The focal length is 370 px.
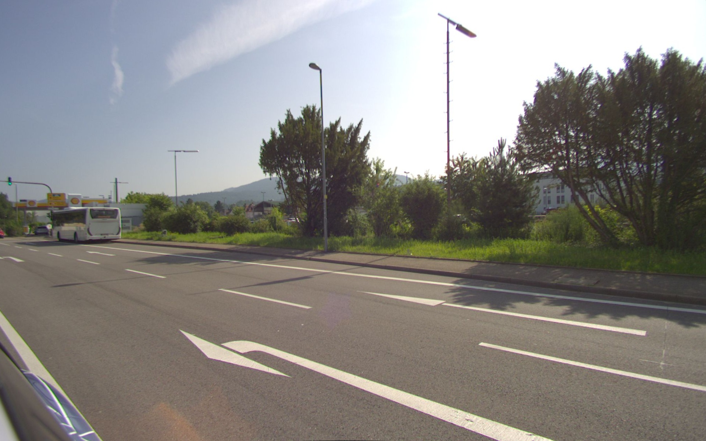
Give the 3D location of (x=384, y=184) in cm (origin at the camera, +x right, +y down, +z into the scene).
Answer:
(187, -169, 1835)

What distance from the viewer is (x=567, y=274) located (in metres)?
8.79

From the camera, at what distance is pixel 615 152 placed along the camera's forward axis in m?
12.6

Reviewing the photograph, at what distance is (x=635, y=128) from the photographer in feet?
33.2

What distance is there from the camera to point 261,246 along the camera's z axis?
20389 mm

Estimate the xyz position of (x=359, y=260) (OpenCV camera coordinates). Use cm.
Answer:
(42, 145, 1342)

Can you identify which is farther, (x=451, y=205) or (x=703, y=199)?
(x=451, y=205)

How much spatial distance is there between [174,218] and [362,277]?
90.5 ft

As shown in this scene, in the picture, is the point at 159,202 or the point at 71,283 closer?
the point at 71,283

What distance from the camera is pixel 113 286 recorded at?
9.24 m

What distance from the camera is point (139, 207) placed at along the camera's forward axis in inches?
2157

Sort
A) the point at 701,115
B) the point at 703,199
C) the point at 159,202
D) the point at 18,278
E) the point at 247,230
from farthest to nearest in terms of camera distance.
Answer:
the point at 159,202 > the point at 247,230 > the point at 703,199 > the point at 18,278 > the point at 701,115

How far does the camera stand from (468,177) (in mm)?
33819

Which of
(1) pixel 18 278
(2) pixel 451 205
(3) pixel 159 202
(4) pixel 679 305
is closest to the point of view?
(4) pixel 679 305

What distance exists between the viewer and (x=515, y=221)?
16.7 meters

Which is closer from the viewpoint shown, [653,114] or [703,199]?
[653,114]

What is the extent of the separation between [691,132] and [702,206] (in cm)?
326

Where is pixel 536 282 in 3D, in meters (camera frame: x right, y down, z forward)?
(4.31, 1.40, 8.36)

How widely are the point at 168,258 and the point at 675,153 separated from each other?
19100mm

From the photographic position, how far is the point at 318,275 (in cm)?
1072

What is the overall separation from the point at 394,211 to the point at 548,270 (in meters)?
9.97

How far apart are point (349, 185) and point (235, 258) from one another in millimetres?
6895

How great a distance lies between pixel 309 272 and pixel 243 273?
2.06 metres
